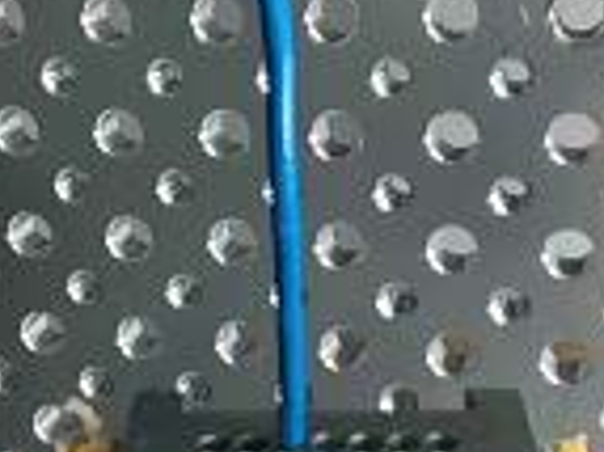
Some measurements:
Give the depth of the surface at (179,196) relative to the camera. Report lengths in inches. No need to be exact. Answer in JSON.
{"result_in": 9}
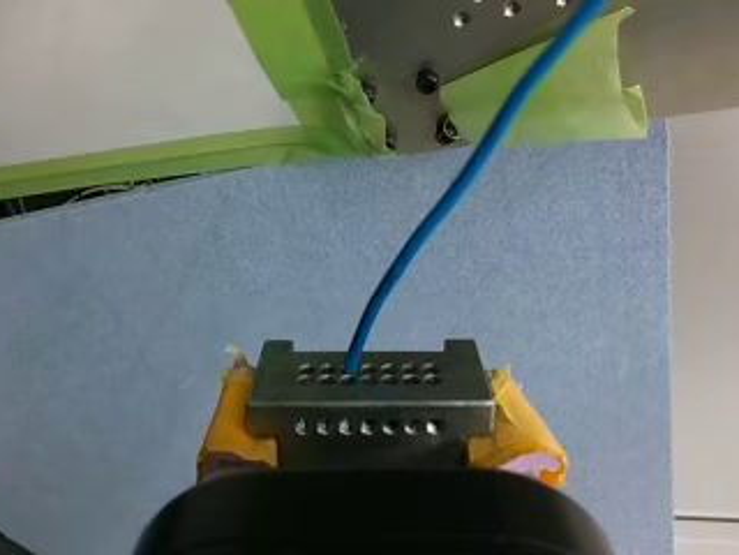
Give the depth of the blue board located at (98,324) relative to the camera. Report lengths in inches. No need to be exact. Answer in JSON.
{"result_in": 19}
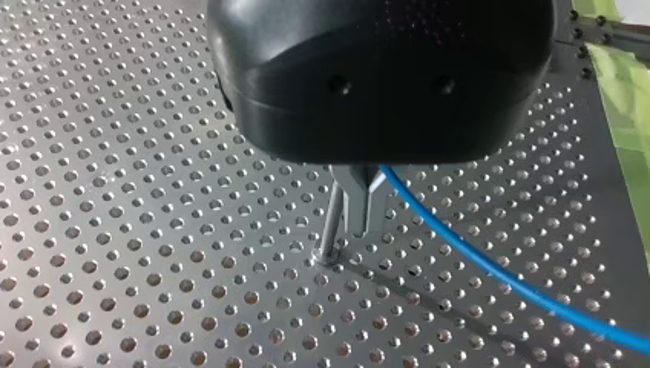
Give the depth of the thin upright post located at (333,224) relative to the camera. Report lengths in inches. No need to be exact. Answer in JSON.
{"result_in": 11}
